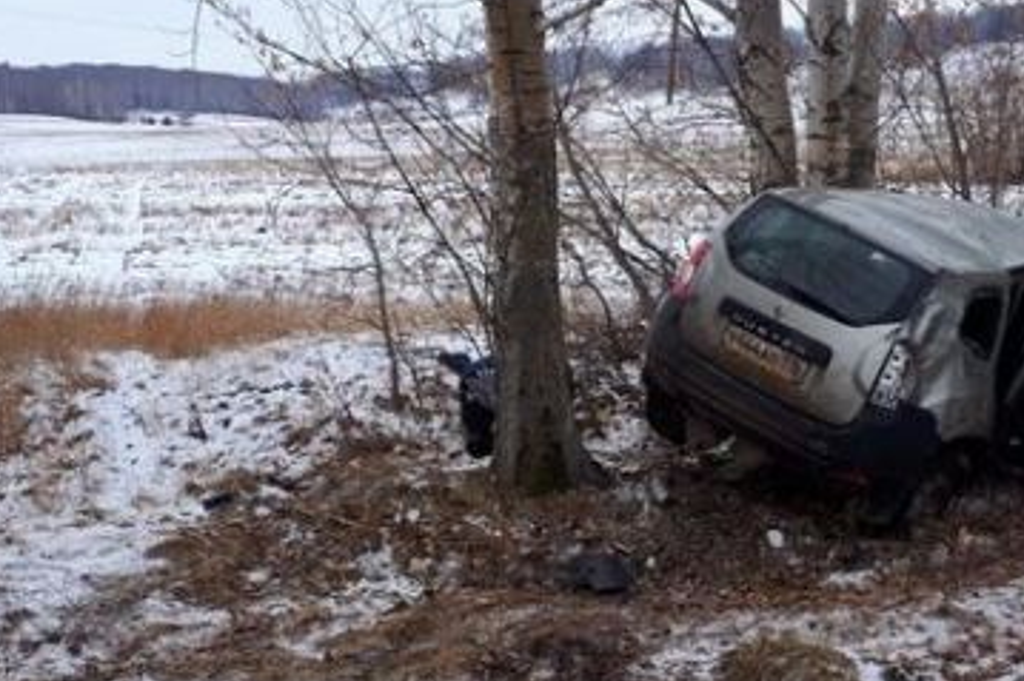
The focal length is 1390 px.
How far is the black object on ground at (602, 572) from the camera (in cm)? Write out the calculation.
Edges: (561, 572), (634, 572)
Real size ≈ 37.2 cm
Size in pixels = 634 − 561 = 73 px
Distance from the camera = focal length × real size / size in pixels = 1390 × 37.2 / 73 = 708.3 cm
